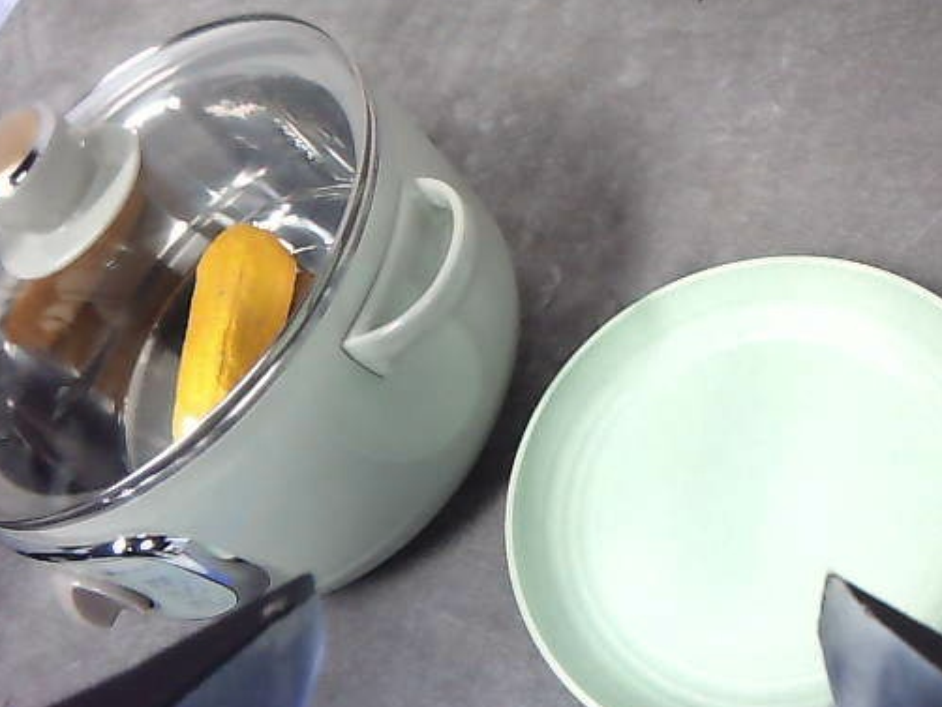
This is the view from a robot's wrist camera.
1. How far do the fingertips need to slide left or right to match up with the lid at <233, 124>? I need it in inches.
6.6in left
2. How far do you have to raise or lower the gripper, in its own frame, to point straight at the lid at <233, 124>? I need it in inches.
2.5in up
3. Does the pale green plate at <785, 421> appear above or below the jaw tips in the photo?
above
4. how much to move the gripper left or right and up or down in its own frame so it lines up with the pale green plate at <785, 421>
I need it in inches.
3.5in right, then 1.9in down
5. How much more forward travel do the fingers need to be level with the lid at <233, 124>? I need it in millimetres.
336mm
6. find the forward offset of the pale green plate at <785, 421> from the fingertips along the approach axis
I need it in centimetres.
21.0cm
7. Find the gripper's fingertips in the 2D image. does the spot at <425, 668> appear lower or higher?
lower
